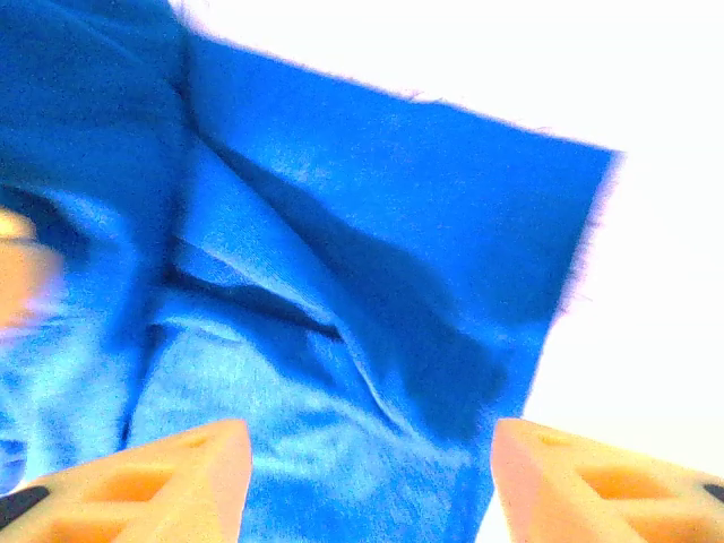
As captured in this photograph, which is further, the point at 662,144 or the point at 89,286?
the point at 89,286

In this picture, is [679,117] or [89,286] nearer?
[679,117]

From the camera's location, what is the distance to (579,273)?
0.444 ft

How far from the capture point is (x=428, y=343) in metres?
0.145

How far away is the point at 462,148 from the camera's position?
0.472 feet

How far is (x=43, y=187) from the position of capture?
13.3 cm

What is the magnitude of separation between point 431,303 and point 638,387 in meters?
0.066

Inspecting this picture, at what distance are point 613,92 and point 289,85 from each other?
110 mm

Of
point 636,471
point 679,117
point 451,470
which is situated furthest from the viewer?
point 451,470

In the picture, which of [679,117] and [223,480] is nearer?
[223,480]

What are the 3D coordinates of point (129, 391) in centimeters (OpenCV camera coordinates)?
(-9.6, 4.8, 18.0)

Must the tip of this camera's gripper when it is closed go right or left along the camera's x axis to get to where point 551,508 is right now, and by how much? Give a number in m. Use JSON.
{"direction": "right", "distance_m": 0.027}

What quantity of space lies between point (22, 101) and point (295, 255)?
9.6 cm

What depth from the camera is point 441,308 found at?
0.144 m

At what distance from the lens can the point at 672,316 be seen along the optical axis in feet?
0.417

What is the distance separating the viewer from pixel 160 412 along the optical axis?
183 millimetres

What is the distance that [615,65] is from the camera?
0.130m

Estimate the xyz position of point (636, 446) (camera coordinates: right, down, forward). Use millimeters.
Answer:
(82, 51, 132)

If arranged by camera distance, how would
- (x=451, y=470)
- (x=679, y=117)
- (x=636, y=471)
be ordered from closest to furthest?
(x=636, y=471) → (x=679, y=117) → (x=451, y=470)

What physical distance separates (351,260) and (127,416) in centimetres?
11.9

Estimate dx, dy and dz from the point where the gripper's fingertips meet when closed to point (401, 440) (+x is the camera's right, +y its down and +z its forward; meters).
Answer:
(0.011, 0.021, 0.056)

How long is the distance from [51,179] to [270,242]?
0.069m

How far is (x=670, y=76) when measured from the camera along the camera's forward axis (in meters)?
0.125

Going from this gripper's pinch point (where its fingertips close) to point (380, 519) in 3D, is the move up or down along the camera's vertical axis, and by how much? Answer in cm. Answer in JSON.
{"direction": "down", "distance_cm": 5.1}

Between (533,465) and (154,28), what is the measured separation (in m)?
0.194

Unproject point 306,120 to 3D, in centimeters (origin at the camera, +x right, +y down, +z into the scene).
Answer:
(-2.1, -5.7, 16.3)

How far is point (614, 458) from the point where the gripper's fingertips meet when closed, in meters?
0.045
